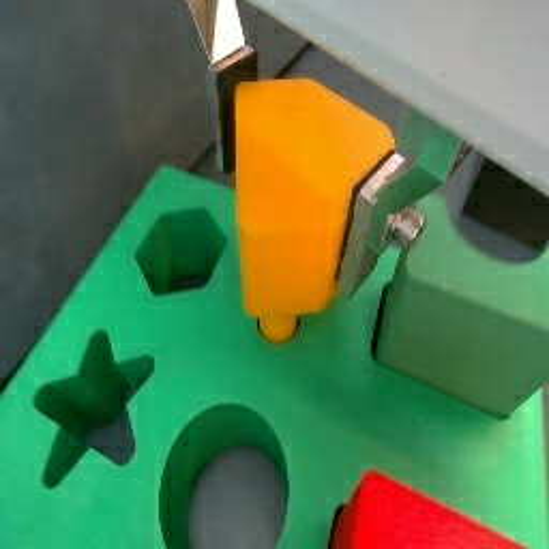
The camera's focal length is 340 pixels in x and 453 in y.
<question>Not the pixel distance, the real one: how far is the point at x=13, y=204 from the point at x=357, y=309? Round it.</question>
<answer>22cm</answer>
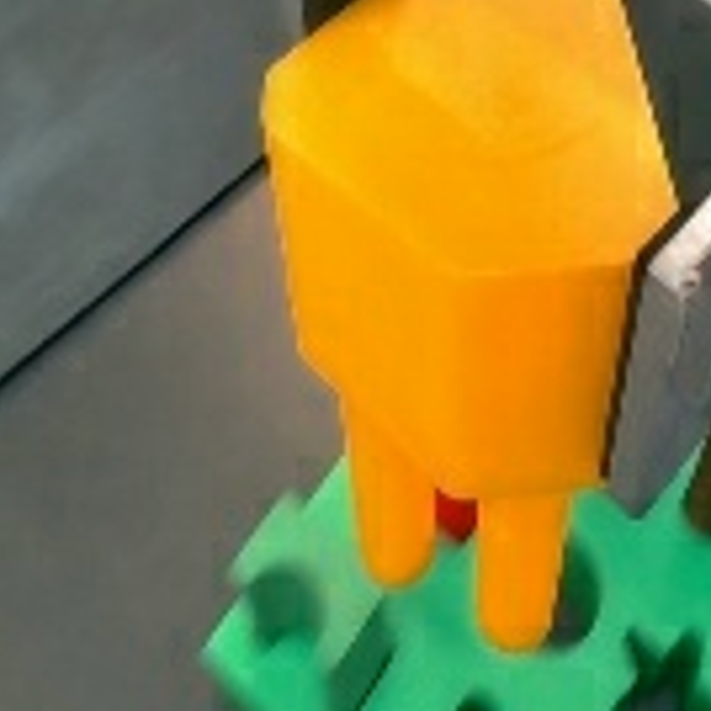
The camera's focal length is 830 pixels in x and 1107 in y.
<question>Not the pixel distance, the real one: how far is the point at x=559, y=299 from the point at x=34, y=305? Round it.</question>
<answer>49cm</answer>
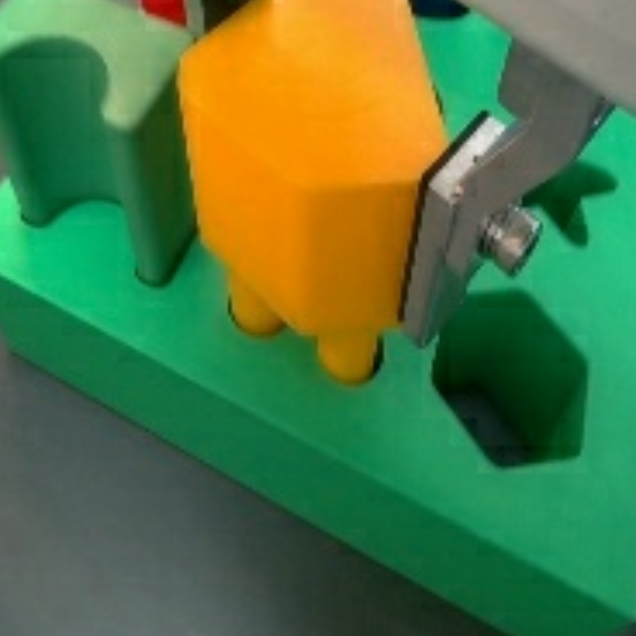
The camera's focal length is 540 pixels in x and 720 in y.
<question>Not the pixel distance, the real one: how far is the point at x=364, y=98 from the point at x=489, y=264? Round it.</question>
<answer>9cm</answer>
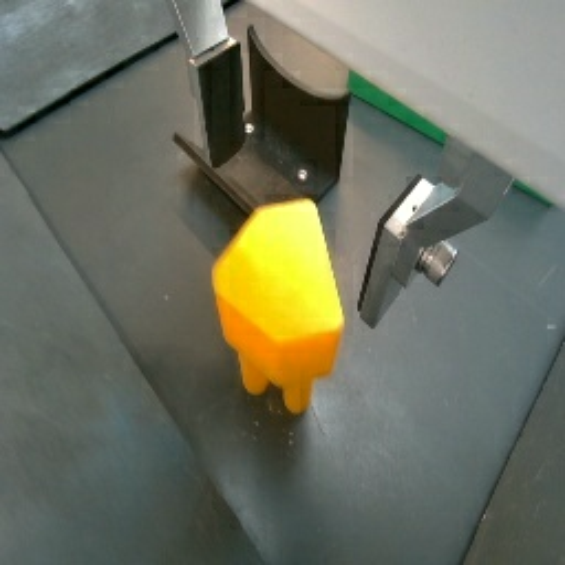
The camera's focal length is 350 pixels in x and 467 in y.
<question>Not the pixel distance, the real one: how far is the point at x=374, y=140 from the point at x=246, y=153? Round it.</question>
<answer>14cm</answer>
